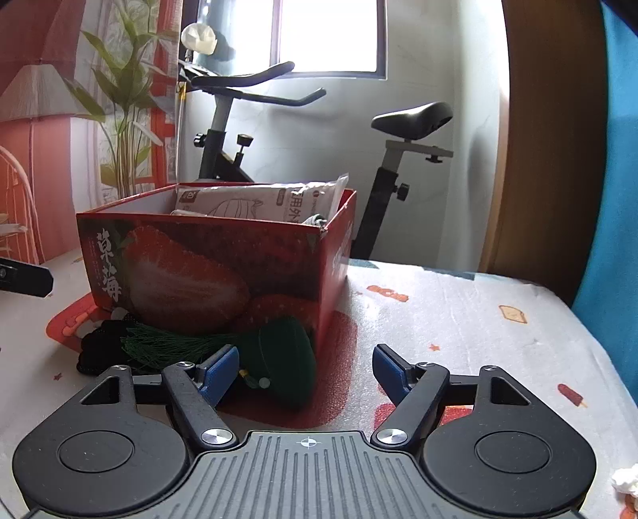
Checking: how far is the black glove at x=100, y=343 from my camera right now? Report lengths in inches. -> 9.7
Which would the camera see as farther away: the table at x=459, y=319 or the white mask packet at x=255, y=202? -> white mask packet
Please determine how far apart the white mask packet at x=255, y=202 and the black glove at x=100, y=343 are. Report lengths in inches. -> 11.0
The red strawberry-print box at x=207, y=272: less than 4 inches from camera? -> nope
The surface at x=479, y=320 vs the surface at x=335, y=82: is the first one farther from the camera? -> nope
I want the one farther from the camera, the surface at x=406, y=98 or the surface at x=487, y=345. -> surface at x=406, y=98
